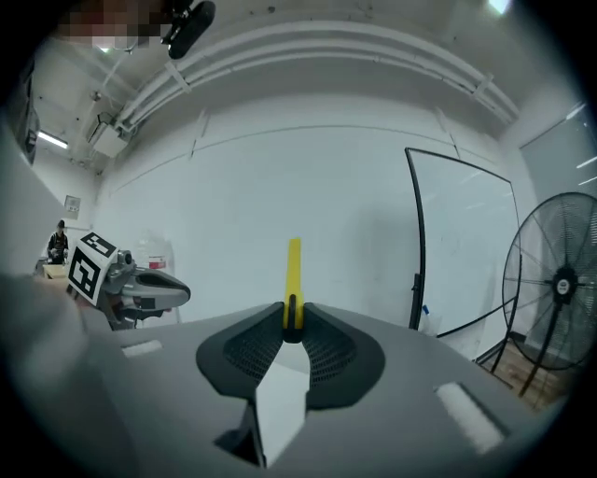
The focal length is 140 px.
- point <407, 125> range from camera: 813 millimeters
- point <201, 281> observed depth: 922 millimeters
- point <260, 115> depth from viewpoint: 1003 millimeters
- point <328, 260> distance from lens: 811 millimeters
- point <282, 225> to point <328, 260> dist: 356 millimeters
- distance camera to point <282, 225>: 871 millimeters
- point <327, 164> depth value: 867 millimeters
- point <284, 169> distance from lens: 906 millimeters
